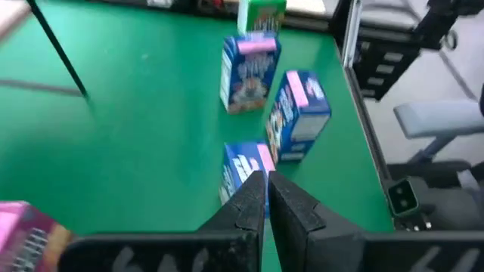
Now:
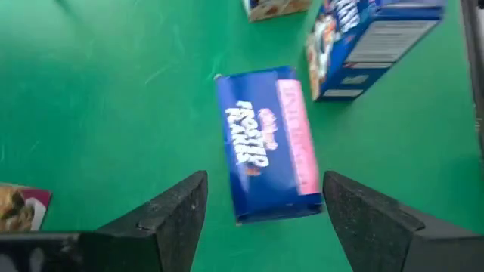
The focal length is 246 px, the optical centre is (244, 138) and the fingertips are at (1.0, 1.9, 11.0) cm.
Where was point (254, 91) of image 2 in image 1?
[244, 150]
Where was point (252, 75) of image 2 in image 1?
[242, 142]
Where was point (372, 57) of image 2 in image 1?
[304, 134]
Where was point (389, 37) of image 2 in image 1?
[310, 123]
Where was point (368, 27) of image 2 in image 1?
[298, 118]
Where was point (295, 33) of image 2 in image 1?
[259, 121]
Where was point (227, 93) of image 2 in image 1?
[230, 151]
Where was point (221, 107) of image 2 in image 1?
[229, 157]
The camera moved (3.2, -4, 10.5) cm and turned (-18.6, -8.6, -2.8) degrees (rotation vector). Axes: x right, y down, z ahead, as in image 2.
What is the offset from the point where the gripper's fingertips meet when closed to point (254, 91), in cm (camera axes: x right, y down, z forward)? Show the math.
Same point in image 1: (244, 150)
Lens distortion: small
With the camera's turn undone = (244, 150) rotated by (18.6, 8.6, 2.8) degrees = (284, 69)
Shift in x = 284 - 254 = 30 px
Pixels from centre = 284 - 244 = 40 px
Depth = (focal length * move right - pixels from centre * move ahead) / shift = (246 * 3.2 - 40 * 10.5) / 30 = (787.2 - 420) / 30 = 367.2 / 30 = 12.2 cm
Right of the camera = (x - centre x) * depth / focal length = (254 - 244) * 12.2 / 246 = 0.5 cm
Down from the camera = (y - centre y) * depth / focal length = (91 - 138) * 12.2 / 246 = -2.3 cm
From the fingertips = (right, down, depth) - fingertips = (0.5, -2.3, 12.2) - (1.0, 1.9, 11.0) = (-0.5, -4.2, 1.2) cm
If I closed now, would that point be between the fingertips? no
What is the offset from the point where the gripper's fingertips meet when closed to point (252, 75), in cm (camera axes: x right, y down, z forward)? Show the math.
Same point in image 1: (242, 142)
Lens distortion: small
With the camera's turn undone = (242, 142) rotated by (18.6, 8.6, 2.8) degrees = (282, 60)
Shift in x = 282 - 252 = 30 px
Pixels from centre = 282 - 244 = 38 px
Depth = (focal length * move right - pixels from centre * move ahead) / shift = (246 * 3.2 - 38 * 10.5) / 30 = (787.2 - 399) / 30 = 388.2 / 30 = 12.9 cm
Right of the camera = (x - centre x) * depth / focal length = (252 - 244) * 12.9 / 246 = 0.4 cm
Down from the camera = (y - centre y) * depth / focal length = (75 - 138) * 12.9 / 246 = -3.3 cm
From the fingertips = (right, down, depth) - fingertips = (0.4, -3.3, 12.9) - (1.0, 1.9, 11.0) = (-0.6, -5.2, 1.9) cm
If I closed now, would that point be between the fingertips? no
